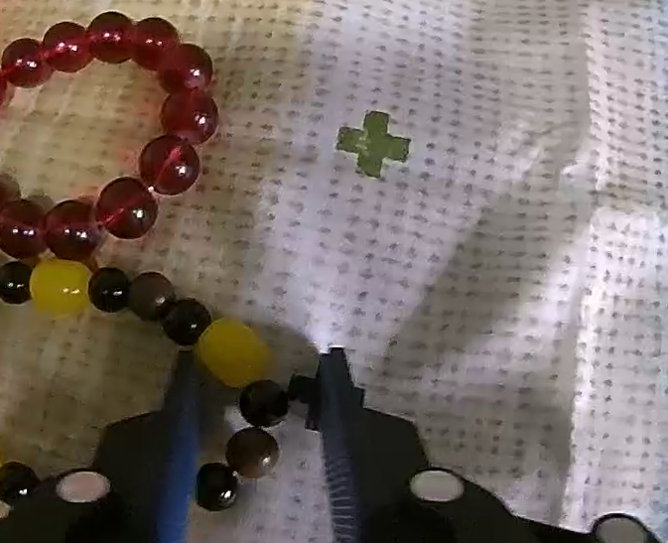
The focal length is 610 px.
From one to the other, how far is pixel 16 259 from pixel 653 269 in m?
0.148

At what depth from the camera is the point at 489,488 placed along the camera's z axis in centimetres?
11.4

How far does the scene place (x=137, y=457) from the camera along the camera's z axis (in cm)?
8.2

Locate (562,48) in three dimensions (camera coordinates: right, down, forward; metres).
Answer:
(0.063, -0.059, 0.149)

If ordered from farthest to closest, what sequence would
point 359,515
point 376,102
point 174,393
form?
1. point 376,102
2. point 174,393
3. point 359,515

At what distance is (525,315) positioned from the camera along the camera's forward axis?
12.5 cm

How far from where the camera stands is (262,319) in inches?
4.86

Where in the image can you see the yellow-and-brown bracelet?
[65, 290]

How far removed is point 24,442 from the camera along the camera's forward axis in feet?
0.370

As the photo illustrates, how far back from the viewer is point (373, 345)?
12.3 centimetres

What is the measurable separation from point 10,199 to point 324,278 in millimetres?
75

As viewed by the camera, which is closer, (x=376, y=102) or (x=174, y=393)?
(x=174, y=393)

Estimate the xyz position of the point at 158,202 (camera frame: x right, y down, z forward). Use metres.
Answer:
(-0.039, -0.015, 0.131)

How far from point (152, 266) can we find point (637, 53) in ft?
0.465

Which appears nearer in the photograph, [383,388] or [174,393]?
[174,393]

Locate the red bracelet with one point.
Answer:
(84, 123)

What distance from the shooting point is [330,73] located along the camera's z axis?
0.143 m

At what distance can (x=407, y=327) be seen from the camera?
0.406ft

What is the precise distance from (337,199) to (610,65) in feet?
0.285
